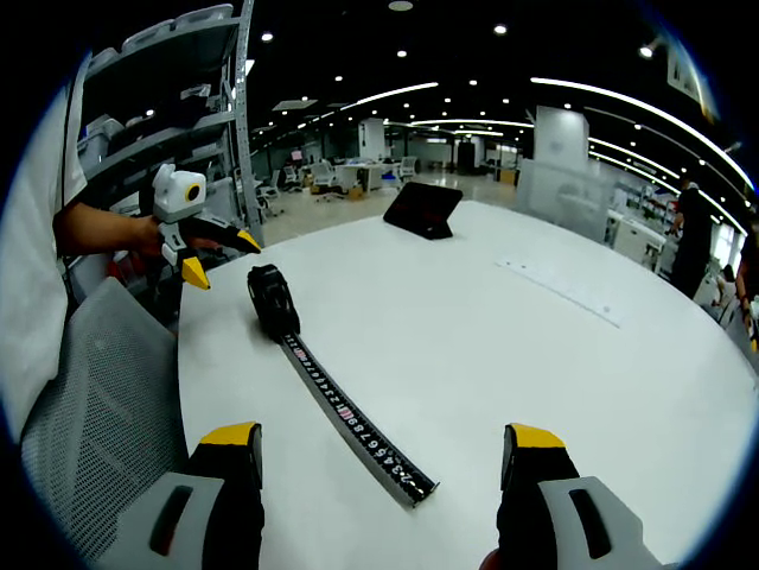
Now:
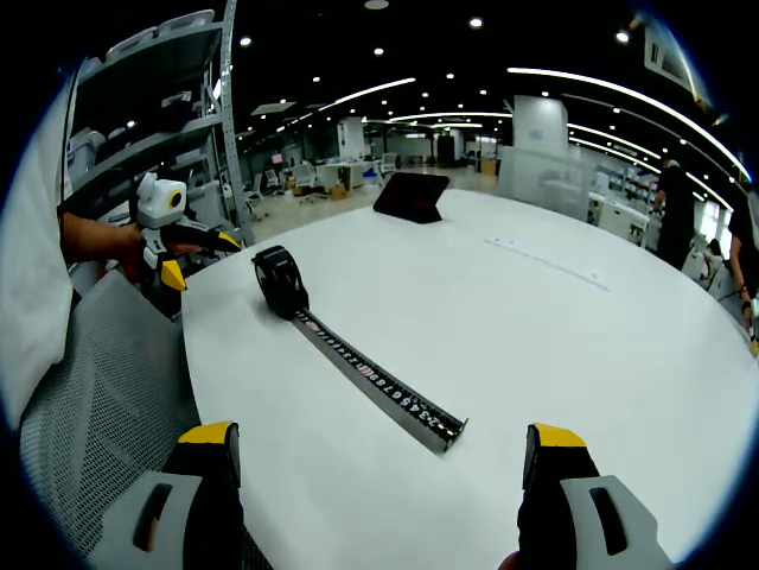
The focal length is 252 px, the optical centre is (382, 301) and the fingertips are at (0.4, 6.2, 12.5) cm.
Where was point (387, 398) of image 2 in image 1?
[362, 447]
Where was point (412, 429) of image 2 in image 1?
[383, 481]
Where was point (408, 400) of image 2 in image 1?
[383, 451]
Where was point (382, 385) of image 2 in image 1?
[360, 431]
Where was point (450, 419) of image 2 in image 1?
[423, 478]
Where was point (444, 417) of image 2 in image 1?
[417, 474]
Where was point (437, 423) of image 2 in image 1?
[409, 479]
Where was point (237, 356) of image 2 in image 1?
[225, 378]
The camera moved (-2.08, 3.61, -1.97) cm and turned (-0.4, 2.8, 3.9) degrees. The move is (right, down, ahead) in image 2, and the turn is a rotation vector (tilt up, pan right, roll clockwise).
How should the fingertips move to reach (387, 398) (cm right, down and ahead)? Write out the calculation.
In image 1: (362, 447)
Lens distortion: too large to triangulate
Depth: about 20.0 cm
Right of the camera: about 0.4 cm
Down from the camera: about 8.1 cm
From the fingertips = (right, down, depth) - fingertips = (0.4, 8.1, 20.0) - (0.4, 6.2, 12.5) = (0.0, 1.9, 7.5) cm
Is that point where the fingertips would close? no
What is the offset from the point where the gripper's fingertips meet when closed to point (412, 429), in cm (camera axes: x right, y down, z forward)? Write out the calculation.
In image 1: (383, 481)
Lens distortion: too large to triangulate
Depth: about 18.1 cm
Right of the camera: about 2.3 cm
Down from the camera: about 10.1 cm
From the fingertips = (right, down, depth) - fingertips = (2.3, 10.1, 18.1) - (0.4, 6.2, 12.5) = (1.9, 3.9, 5.6) cm
Is that point where the fingertips would close? no
